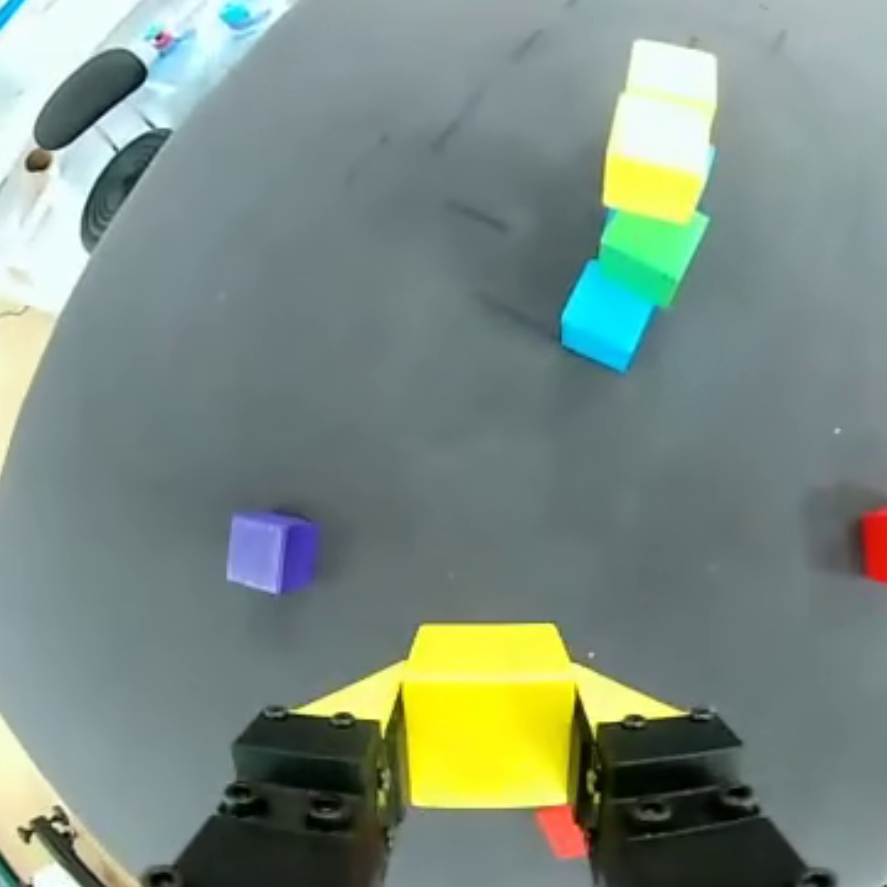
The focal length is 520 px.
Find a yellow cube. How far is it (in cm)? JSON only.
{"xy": [656, 153], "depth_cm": 12.7}
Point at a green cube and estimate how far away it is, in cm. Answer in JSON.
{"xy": [646, 252], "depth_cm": 15.8}
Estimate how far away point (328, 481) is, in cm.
23.3
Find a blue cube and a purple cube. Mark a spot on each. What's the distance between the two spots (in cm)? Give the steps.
Blue cube: at (602, 316), depth ≈ 18.8 cm
Purple cube: at (269, 543), depth ≈ 20.5 cm
Gap in the image plane ≈ 16.2 cm
Depth gap = 20.5 - 18.8 = 1.7 cm
Total distance = √(gap in the image plane² + depth gap²) = √(16.2² + 1.7²) = 16.3 cm
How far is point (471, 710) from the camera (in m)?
0.10
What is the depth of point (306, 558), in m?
0.23
